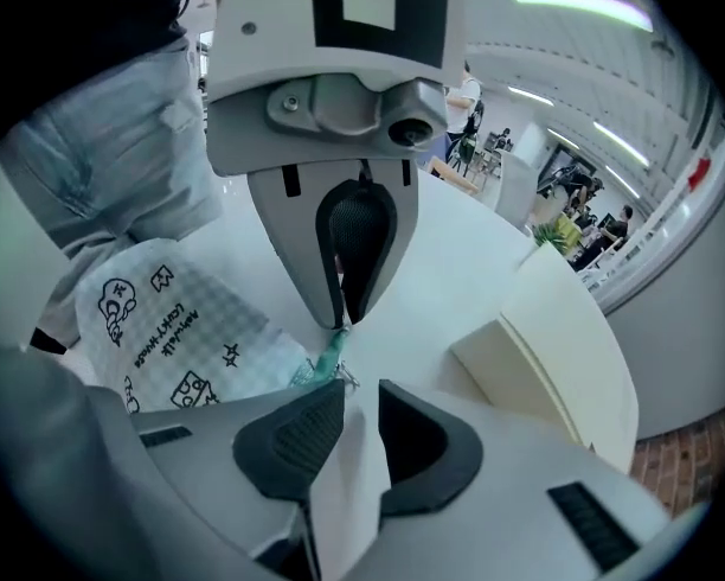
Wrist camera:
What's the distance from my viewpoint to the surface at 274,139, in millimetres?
Roughly 63 millimetres
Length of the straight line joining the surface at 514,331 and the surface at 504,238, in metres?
Roughly 0.300 metres
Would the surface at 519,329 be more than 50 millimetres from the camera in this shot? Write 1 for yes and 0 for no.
1
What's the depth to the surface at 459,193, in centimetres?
Roughly 37.7 centimetres
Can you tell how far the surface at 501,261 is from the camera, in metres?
Roughly 0.243 metres
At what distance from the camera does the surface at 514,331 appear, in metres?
Roughly 0.093 metres
